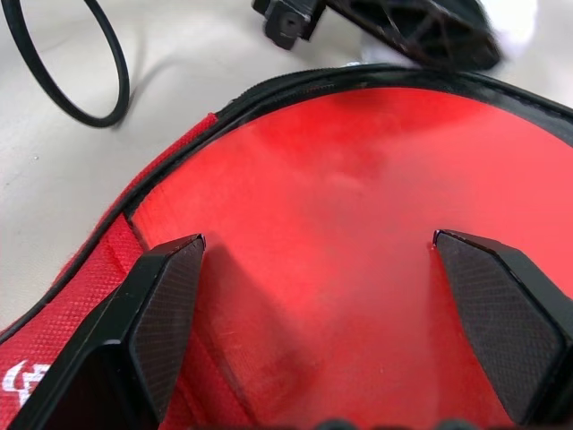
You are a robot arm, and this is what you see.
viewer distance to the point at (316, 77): 14.1 centimetres
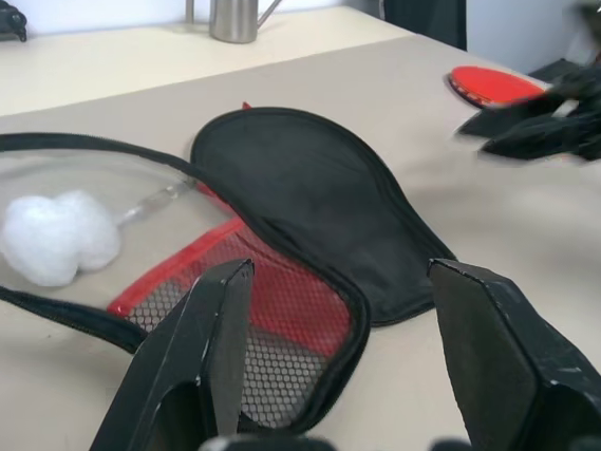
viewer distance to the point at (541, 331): 6.7 centimetres
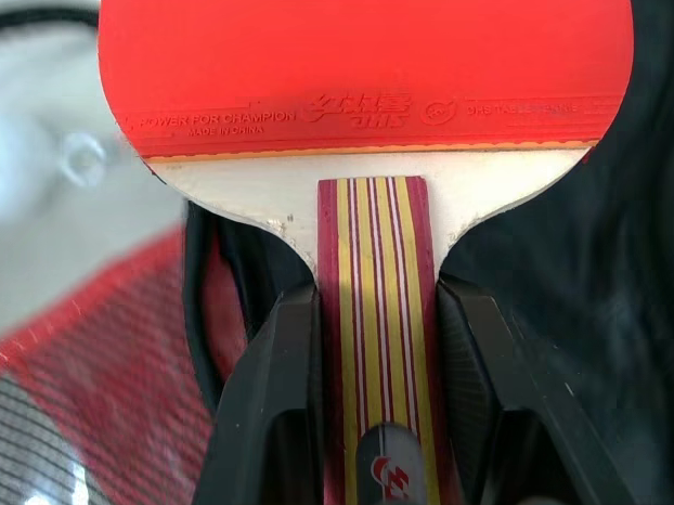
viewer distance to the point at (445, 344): 7.8 centimetres
